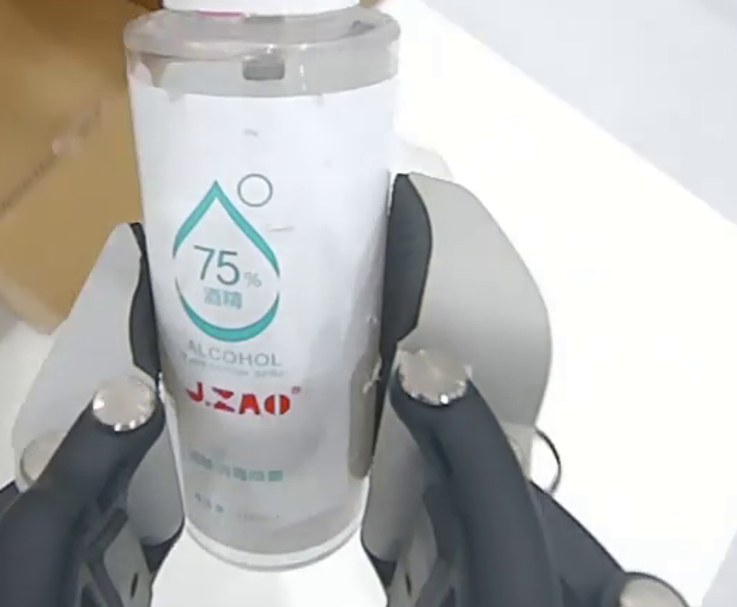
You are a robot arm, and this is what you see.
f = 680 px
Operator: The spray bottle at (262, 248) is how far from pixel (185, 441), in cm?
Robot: Approximately 4.1 cm.
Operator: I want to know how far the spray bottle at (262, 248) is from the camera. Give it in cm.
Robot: About 9.3 cm from the camera.
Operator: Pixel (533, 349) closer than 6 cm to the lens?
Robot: No
